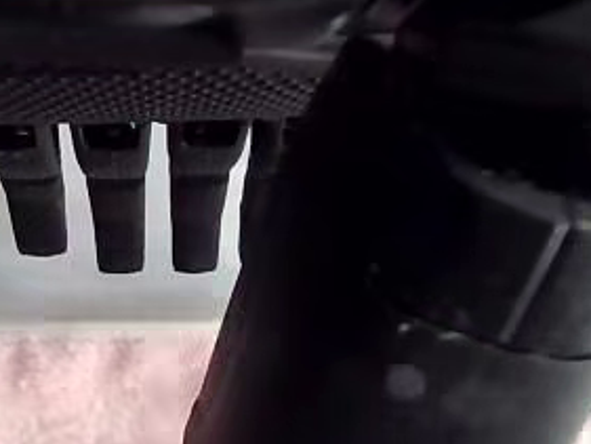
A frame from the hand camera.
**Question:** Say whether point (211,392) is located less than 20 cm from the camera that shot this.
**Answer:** Yes.

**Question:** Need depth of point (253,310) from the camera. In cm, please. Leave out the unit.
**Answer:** 6.1

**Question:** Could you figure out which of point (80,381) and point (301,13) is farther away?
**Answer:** point (80,381)

